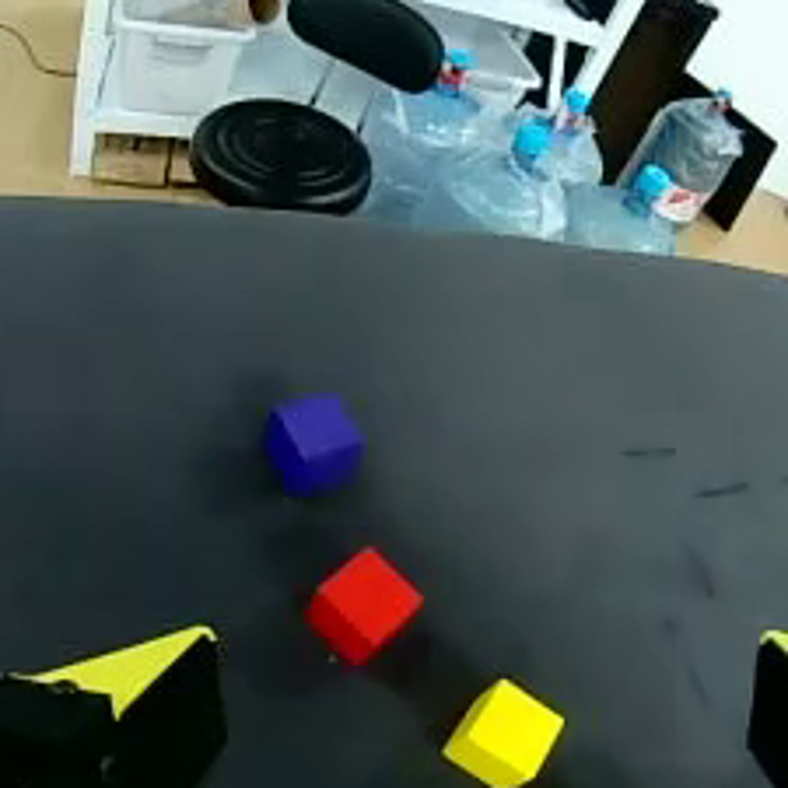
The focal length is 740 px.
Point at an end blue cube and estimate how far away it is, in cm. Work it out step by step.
Location: (316, 443)
Opposite edges: (292, 401), (334, 485)
Apparent size = √((334 − 292)² + (485 − 401)²) = 94 px
Real size ≈ 4.1 cm
Depth = focal length × real size ÷ apparent size = 740 × 4.1 ÷ 94 = 32.3 cm
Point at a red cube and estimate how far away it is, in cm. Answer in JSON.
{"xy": [362, 604], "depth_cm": 26.1}
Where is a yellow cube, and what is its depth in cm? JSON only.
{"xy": [502, 744], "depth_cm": 24.4}
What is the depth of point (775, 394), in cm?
52.5
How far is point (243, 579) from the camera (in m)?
0.278
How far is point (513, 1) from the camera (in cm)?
143.6
